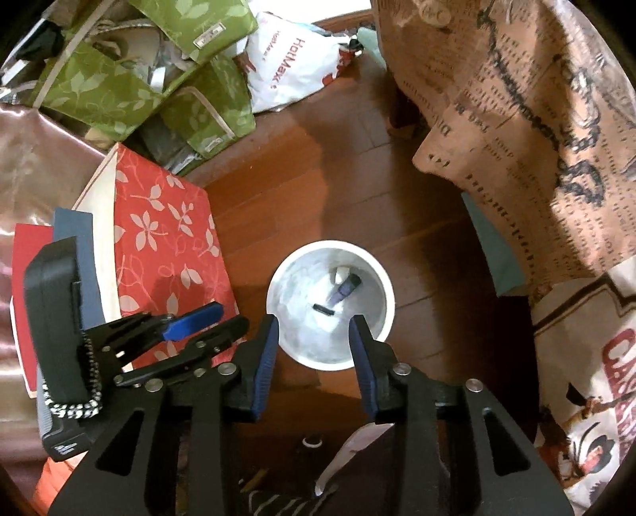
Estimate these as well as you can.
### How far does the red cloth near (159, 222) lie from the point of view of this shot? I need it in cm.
41.9 centimetres

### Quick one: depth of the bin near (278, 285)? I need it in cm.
37.7 centimetres

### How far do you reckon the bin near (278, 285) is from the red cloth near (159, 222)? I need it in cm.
28.1 centimetres

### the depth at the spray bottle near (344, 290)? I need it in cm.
48.6 centimetres

